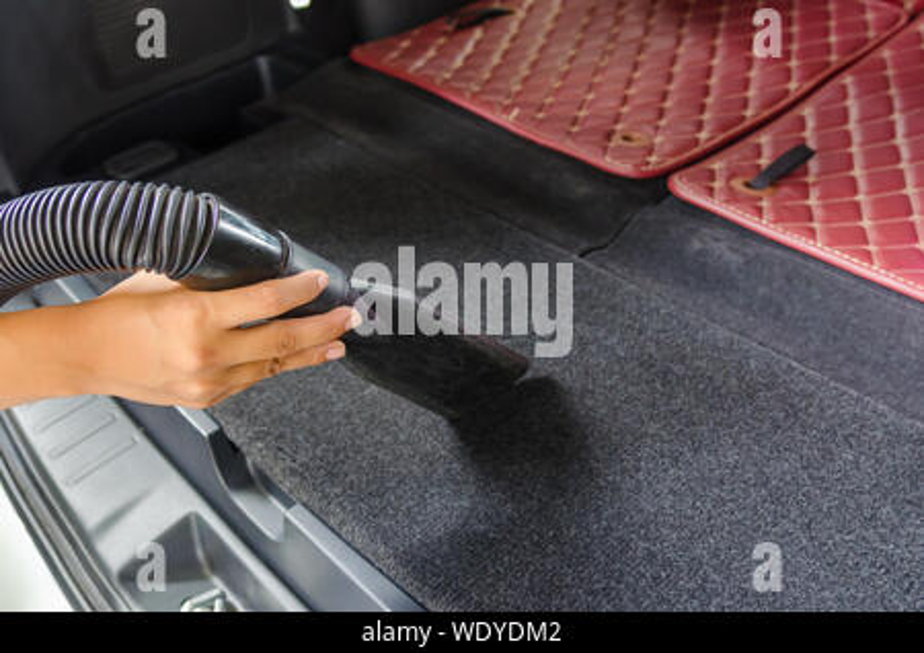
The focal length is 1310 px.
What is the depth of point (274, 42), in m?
1.305
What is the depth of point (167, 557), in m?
0.929
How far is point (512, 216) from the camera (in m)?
1.148
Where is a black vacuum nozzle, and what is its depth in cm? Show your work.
Pixel: (374, 354)
Edges: (214, 239), (502, 395)
Apparent size = sqrt((502 - 214)^2 + (395 - 239)^2) = 328 px
True size: about 23.0 cm
Distance = focal length * true size / apparent size = 1310 * 23.0 / 328 = 91.9 cm
